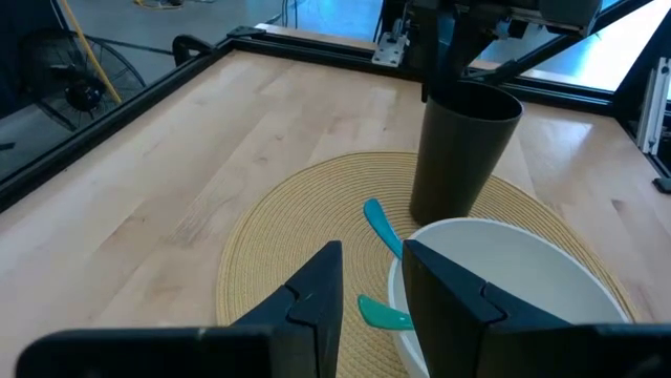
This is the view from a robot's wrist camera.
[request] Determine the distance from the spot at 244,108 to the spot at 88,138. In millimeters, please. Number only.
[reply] 199
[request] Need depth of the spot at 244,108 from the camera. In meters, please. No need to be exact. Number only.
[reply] 0.51
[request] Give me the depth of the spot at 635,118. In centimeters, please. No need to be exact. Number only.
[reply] 55
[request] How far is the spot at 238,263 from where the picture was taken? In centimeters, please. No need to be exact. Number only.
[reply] 30
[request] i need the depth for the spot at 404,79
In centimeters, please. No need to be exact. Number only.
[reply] 63
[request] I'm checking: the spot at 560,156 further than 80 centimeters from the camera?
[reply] Nope
